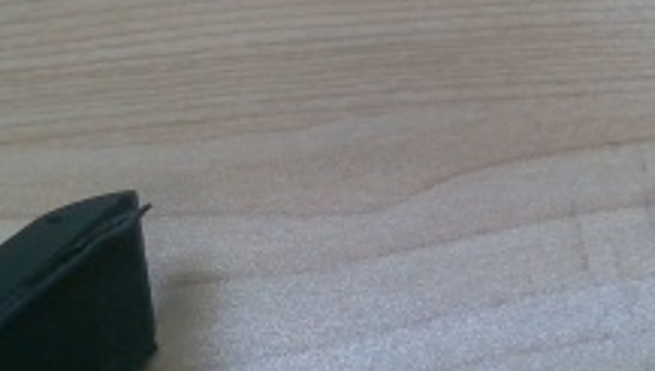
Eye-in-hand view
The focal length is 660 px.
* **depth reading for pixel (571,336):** 94 millimetres.
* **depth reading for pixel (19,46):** 128 millimetres.
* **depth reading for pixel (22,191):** 115 millimetres.
